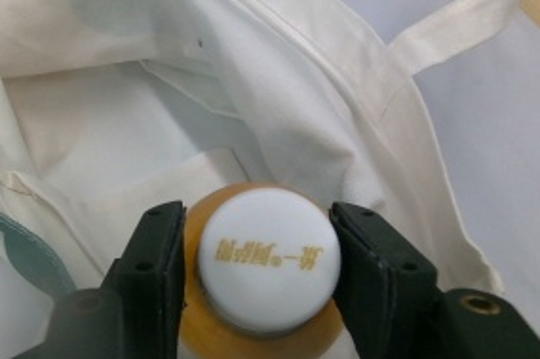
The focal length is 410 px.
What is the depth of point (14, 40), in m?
0.218
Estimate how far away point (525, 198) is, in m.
0.256
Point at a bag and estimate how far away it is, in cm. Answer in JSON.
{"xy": [107, 97], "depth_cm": 27.4}
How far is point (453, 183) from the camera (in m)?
0.260
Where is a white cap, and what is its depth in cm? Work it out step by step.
Pixel: (269, 251)
Endpoints: (269, 188), (269, 333)
Size in the image = 333 - 188 = 145 px
Actual size ≈ 3.1 cm
Distance = focal length · actual size / size in the image = 410 · 3.1 / 145 = 8.8 cm
